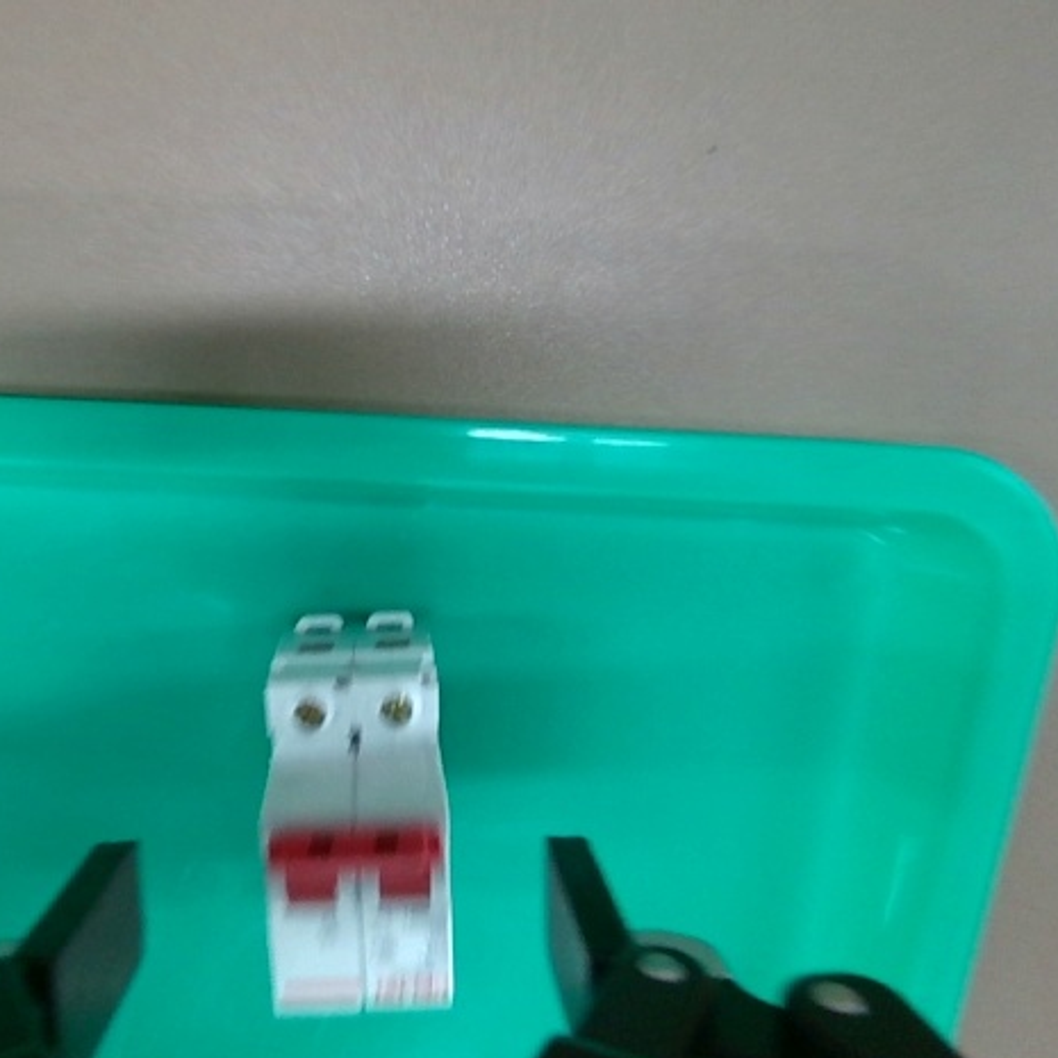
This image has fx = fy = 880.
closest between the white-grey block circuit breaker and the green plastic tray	The white-grey block circuit breaker.
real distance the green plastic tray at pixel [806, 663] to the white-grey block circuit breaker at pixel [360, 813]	5.2 inches.
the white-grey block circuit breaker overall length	3.3 inches.
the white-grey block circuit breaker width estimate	1.4 inches.
